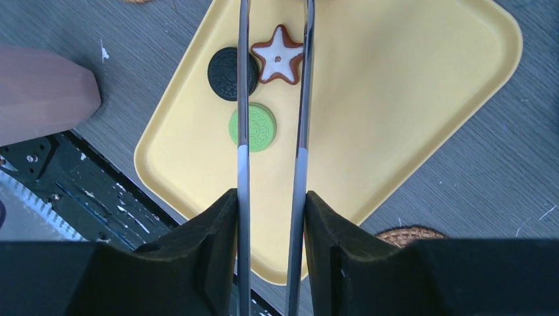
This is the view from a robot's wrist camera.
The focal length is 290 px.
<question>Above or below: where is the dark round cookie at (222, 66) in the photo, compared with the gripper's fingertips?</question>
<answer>above</answer>
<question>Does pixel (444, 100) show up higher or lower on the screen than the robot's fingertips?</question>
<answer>higher</answer>
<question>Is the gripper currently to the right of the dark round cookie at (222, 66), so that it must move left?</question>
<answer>yes</answer>
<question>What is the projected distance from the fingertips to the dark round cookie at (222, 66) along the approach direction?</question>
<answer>14.1cm</answer>
